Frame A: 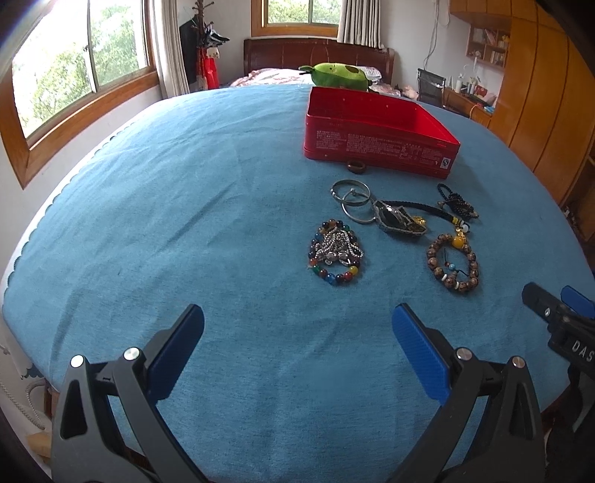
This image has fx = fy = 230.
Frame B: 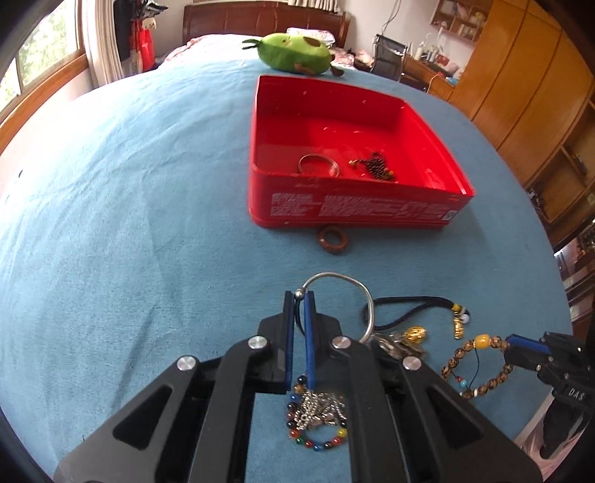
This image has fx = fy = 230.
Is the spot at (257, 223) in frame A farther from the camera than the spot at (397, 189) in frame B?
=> Yes
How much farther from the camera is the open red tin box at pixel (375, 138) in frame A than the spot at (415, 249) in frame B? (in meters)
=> 0.048 m
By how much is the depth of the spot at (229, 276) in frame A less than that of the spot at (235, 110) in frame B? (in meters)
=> 0.110 m
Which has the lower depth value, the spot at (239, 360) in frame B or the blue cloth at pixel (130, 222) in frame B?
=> The spot at (239, 360) in frame B
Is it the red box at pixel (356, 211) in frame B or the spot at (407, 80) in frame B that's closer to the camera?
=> The red box at pixel (356, 211) in frame B
